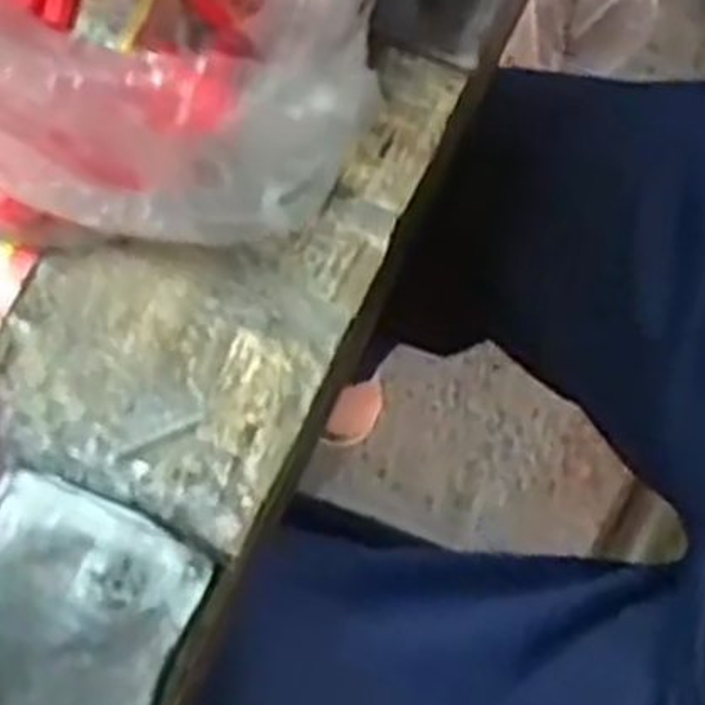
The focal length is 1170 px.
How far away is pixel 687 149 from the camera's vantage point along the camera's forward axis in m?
0.460

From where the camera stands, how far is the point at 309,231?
30.6cm

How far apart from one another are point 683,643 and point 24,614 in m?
0.216

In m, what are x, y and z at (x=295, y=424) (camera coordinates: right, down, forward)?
(-0.014, 0.018, 0.299)

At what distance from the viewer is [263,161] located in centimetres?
28.7

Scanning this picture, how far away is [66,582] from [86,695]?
2.5cm

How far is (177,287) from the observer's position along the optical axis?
30.4 centimetres

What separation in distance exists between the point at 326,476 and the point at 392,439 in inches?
2.39

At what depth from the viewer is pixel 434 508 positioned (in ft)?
3.134

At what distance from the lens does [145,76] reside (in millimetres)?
258

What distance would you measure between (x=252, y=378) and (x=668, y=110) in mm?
248

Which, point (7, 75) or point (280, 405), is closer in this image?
point (7, 75)

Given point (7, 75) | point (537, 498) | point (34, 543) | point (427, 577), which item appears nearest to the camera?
point (7, 75)

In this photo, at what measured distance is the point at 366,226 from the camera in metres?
0.306

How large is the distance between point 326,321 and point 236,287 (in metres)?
0.025

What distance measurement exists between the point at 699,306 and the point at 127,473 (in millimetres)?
252

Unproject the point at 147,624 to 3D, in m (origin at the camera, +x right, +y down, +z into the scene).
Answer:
(-0.047, 0.062, 0.280)

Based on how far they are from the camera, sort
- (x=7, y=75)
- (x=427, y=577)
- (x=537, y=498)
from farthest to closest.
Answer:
1. (x=537, y=498)
2. (x=427, y=577)
3. (x=7, y=75)

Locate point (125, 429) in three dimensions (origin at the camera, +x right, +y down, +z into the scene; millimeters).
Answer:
(-57, 19, 299)

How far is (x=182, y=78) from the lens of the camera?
0.260 metres

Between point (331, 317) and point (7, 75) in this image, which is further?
point (331, 317)

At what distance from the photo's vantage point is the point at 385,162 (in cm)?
30.8
